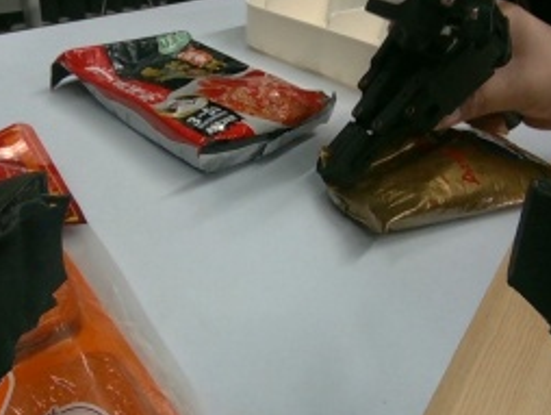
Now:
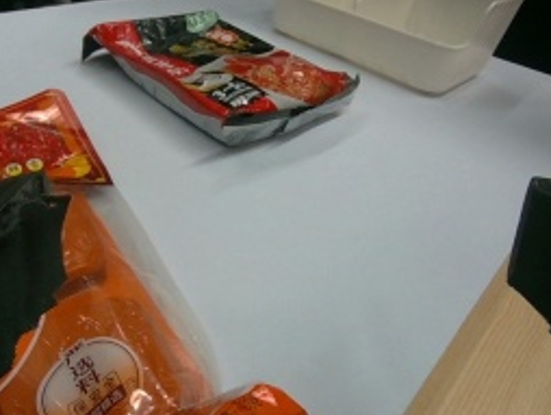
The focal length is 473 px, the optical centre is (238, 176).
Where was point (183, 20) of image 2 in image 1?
[154, 42]
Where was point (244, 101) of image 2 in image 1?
[219, 126]
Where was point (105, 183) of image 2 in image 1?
[78, 222]
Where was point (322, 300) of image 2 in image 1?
[310, 337]
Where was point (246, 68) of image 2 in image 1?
[220, 91]
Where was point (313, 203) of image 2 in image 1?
[296, 229]
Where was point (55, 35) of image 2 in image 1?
[23, 61]
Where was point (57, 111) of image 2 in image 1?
[25, 147]
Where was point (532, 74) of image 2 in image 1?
hidden
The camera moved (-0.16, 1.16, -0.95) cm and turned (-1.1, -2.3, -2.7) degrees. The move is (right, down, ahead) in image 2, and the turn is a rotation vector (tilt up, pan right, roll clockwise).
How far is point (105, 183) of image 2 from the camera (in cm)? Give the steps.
In image 1: (78, 222)
Lens distortion: small
With the camera's turn undone = (78, 222) rotated by (1.1, 2.3, 2.7) degrees = (97, 205)
Shift in y = 205 − 183 = 22 px
Pixels from centre = 205 − 176 = 29 px
Depth = (focal length × move down − pixels from centre × move ahead) ÷ shift = (473 × 1.16 − 29 × (-0.95)) ÷ 22 = (548.68 − (-27.55)) ÷ 22 = 576.23 ÷ 22 = 26.2 cm
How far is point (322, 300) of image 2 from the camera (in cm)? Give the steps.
In image 1: (310, 337)
Lens distortion: small
With the camera's turn undone = (310, 337) rotated by (1.1, 2.3, 2.7) degrees = (322, 332)
Shift in y = 332 − 300 = 32 px
Pixels from centre = 332 − 176 = 156 px
Depth = (focal length × move down − pixels from centre × move ahead) ÷ shift = (473 × 1.16 − 156 × (-0.95)) ÷ 32 = (548.68 − (-148.2)) ÷ 32 = 696.88 ÷ 32 = 21.8 cm
